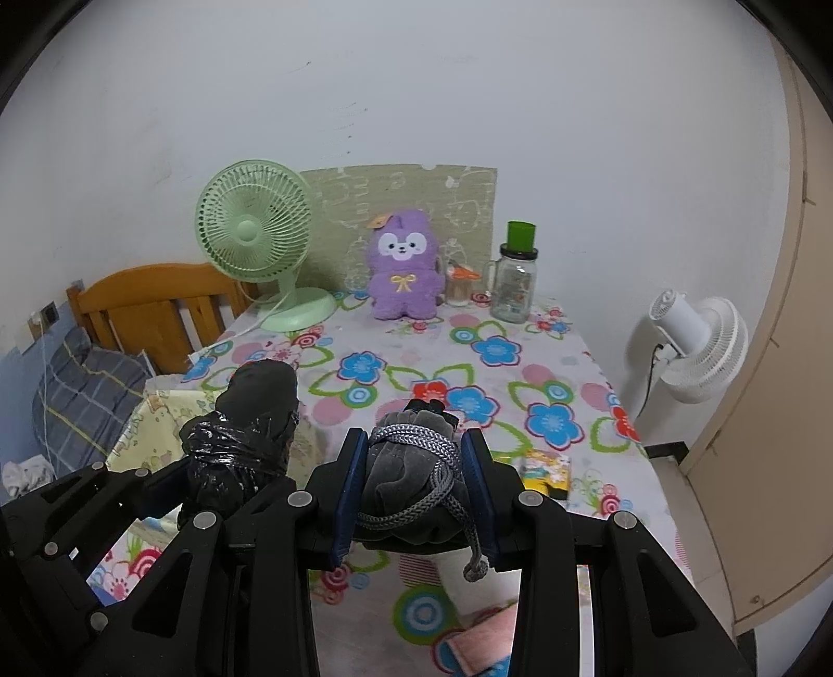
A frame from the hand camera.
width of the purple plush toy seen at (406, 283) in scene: 13.0 cm.
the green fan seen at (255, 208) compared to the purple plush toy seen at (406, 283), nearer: The green fan.
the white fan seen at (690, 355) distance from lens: 55.2 cm.
